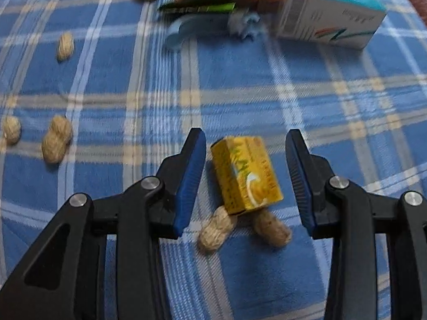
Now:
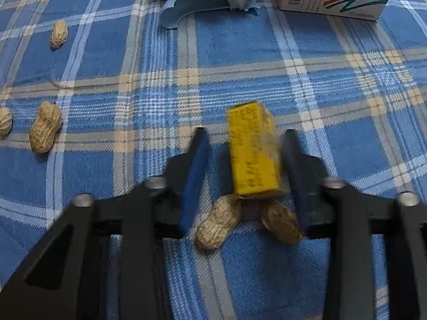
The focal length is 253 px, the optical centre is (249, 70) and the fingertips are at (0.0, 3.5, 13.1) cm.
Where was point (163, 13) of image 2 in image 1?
[168, 37]
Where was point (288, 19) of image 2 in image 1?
[282, 47]
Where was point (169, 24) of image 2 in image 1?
[173, 46]
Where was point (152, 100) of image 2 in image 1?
[158, 119]
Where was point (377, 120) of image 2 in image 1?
[357, 142]
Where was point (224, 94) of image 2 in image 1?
[223, 116]
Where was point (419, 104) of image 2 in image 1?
[396, 129]
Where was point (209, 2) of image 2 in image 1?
[210, 26]
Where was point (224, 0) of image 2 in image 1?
[224, 26]
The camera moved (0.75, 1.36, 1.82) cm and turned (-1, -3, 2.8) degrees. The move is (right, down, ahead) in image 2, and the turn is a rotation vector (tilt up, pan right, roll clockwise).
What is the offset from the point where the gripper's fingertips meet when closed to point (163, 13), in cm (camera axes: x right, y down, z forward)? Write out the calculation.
Same point in image 1: (168, 37)
Lens distortion: too large to triangulate
Depth ≈ 16.1 cm
Right of the camera ≈ -5.8 cm
Down from the camera ≈ -3.9 cm
From the fingertips = (right, down, depth) − fingertips = (-5.8, -3.9, 16.1) − (0.0, 3.5, 13.1) = (-5.8, -7.4, 3.0) cm
Between the fingers? no
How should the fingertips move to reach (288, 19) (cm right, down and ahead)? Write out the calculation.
Same point in image 1: (282, 47)
Lens distortion: small
Without the rotation = (282, 47) rotated by (1, 3, -2.8) degrees = (294, 40)
Parallax in y = 40 − 19 = 21 px
Pixels from centre = 40 − 70 = -30 px
Depth = (focal length × move down − pixels from centre × move ahead) ÷ parallax = (253 × 1.36 − (-30) × 1.82) ÷ 21 = (344.08 − (-54.6)) ÷ 21 = 398.68 ÷ 21 = 19.0 cm
Right of the camera = (x − centre x) × depth ÷ focal length = (288 − 249) × 19.0 ÷ 253 = 2.9 cm
Down from the camera = (y − centre y) × depth ÷ focal length = (19 − 70) × 19.0 ÷ 253 = -3.8 cm
From the fingertips = (right, down, depth) − fingertips = (2.9, -3.8, 19.0) − (0.0, 3.5, 13.1) = (2.9, -7.3, 5.9) cm
Between the fingers? no
